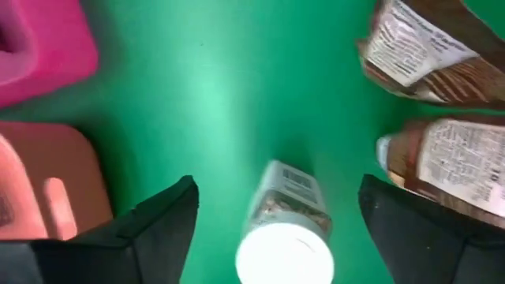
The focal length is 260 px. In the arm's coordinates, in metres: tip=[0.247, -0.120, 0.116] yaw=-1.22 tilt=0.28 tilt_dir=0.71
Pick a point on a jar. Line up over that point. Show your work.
Jar: at (285, 229)
Where the gripper would land: (279, 155)
Error right in the image: about 0.004 m
Error up in the image: about -0.021 m
Image right, in the arm's axes = (cos(yaw), sin(yaw)) = (cos(-1.22), sin(-1.22)) = (0.344, -0.939)
Image up, in the arm's axes = (-sin(yaw), cos(yaw)) = (0.939, 0.344)
Move = error right * image right + error up * image up = 0.004 * (0.344, -0.939) + (-0.021) * (0.939, 0.344) = (-0.018, -0.011) m
Goal = tip + move = (0.247, -0.120) + (-0.018, -0.011) = (0.229, -0.131) m
Length of the move = sqrt((-0.018)^2 + (-0.011)^2) = 0.021 m
Lined up before the move (within 0.02 m)? 0.021 >= 0.02, so no
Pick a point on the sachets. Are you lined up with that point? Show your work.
Sachets: at (442, 165)
Where the gripper would land: (279, 155)
Error right in the image: about 0.096 m
Error up in the image: about 0.003 m
Image right, in the arm's axes = (cos(yaw), sin(yaw)) = (cos(-1.22), sin(-1.22)) = (0.344, -0.939)
Image up, in the arm's axes = (-sin(yaw), cos(yaw)) = (0.939, 0.344)
Move = error right * image right + error up * image up = 0.096 * (0.344, -0.939) + 0.003 * (0.939, 0.344) = (0.036, -0.089) m
Goal = tip + move = (0.247, -0.120) + (0.036, -0.089) = (0.283, -0.209) m
Length of the move = sqrt(0.036^2 + (-0.089)^2) = 0.096 m
Lined up (within 0.02 m)? 0.096 >= 0.02, so no
